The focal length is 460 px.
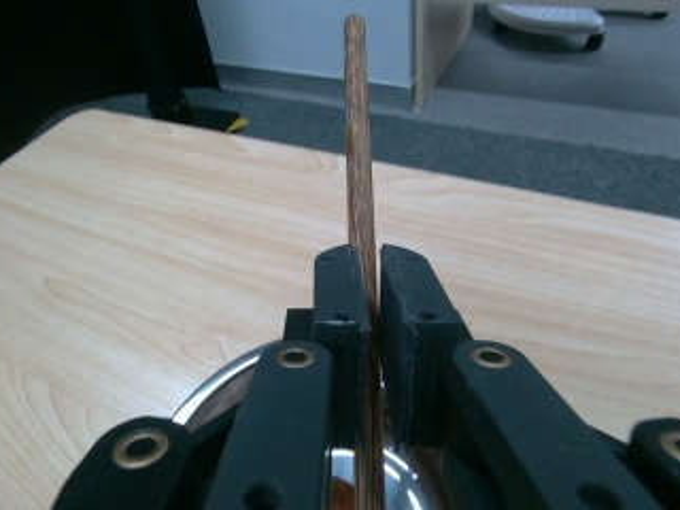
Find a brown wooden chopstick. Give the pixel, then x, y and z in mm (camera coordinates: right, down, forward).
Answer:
(362, 160), at (6, -26, 125)

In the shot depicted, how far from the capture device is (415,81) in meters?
1.417

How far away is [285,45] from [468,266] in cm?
147.7

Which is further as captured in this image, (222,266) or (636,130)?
(636,130)

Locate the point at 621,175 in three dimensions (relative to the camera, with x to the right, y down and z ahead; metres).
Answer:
(0.707, -0.200, 1.169)

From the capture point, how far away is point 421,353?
7.6 cm

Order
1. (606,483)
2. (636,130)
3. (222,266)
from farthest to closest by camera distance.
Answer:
(636,130) → (222,266) → (606,483)

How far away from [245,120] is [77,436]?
1.440 meters

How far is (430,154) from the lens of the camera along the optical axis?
1315mm

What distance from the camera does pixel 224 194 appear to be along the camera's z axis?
1.123 ft

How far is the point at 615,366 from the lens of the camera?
0.730 feet

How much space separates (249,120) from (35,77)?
0.622 m

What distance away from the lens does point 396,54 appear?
4.540 feet

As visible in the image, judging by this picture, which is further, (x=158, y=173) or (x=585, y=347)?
(x=158, y=173)

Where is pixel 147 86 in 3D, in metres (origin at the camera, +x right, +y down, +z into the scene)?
(-0.547, -0.481, 1.292)

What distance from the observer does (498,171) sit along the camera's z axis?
123.1 centimetres

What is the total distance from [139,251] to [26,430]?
12.4cm

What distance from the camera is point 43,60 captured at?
3.689ft
